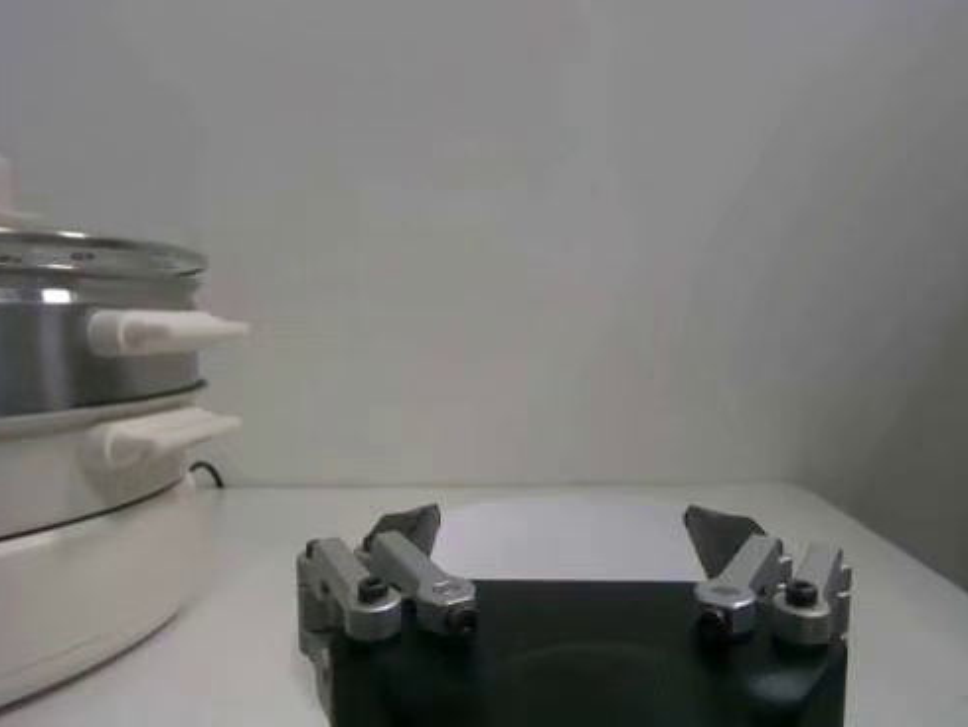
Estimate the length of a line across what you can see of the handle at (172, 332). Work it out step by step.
True size ≈ 8.8 cm
Opposite edges: (87, 332), (245, 332)
Size in pixels = 245 - 87 = 158 px
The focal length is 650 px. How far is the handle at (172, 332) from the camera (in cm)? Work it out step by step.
Depth = focal length · true size / size in pixels = 650 · 8.8 / 158 = 36.2 cm
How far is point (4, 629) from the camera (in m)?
0.30
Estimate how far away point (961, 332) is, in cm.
73.7
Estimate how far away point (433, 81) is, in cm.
70.7
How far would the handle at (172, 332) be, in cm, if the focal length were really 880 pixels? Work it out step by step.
Depth = focal length · true size / size in pixels = 880 · 8.8 / 158 = 49.0 cm
